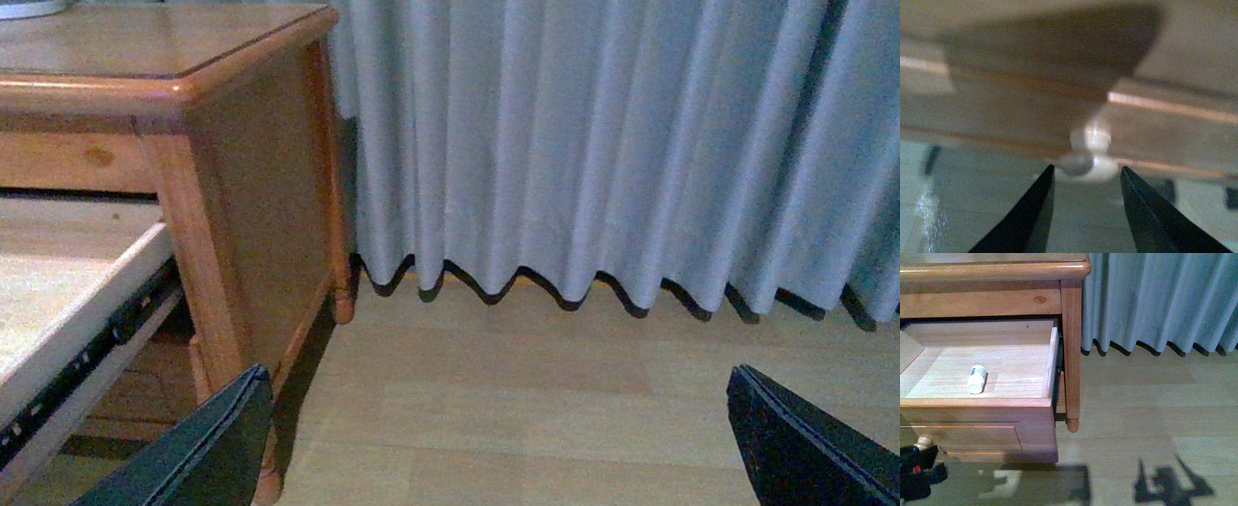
Q1. how much distance between gripper fingers and the knob seen at (1089, 158)
Tell me briefly.
A1. 1.3 cm in a straight line.

